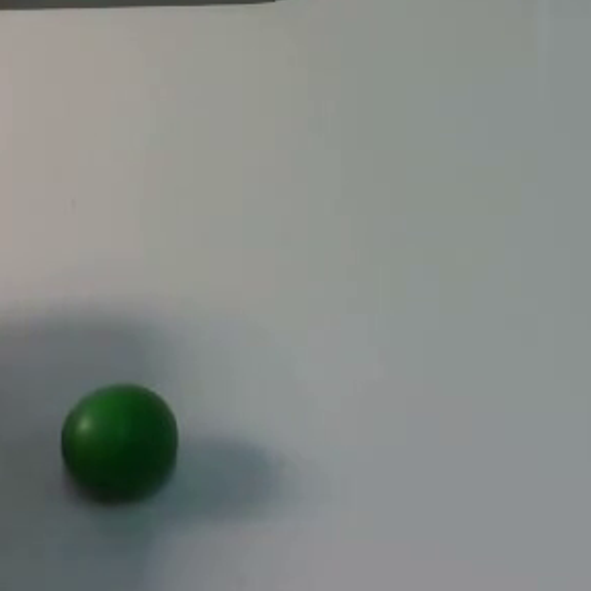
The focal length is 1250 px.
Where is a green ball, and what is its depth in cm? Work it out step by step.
Pixel: (122, 434)
Edges: (62, 448), (178, 437)
Span in the image = √((178 - 62)² + (448 - 437)²) = 117 px
Real span ≈ 4.3 cm
Distance from the camera = focal length × real span / span in the image = 1250 × 4.3 / 117 = 45.9 cm
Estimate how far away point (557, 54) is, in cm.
69.6
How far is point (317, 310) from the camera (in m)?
0.557
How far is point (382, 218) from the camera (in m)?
0.601
